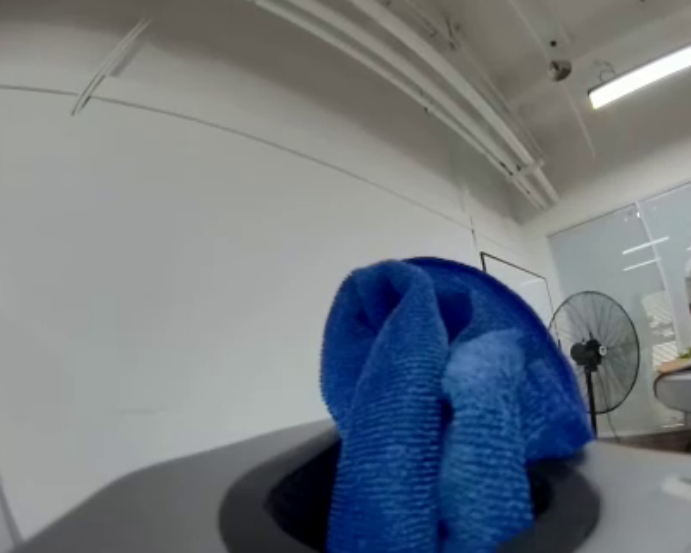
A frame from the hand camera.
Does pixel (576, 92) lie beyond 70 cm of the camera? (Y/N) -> Y
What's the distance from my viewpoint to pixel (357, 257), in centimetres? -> About 124.0 cm
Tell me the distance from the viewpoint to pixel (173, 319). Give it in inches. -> About 30.1 in
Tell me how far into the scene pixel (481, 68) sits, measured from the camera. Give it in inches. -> About 71.3 in
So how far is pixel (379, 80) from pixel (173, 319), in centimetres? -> About 226.4 cm
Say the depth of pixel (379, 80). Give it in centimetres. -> About 191.2 cm
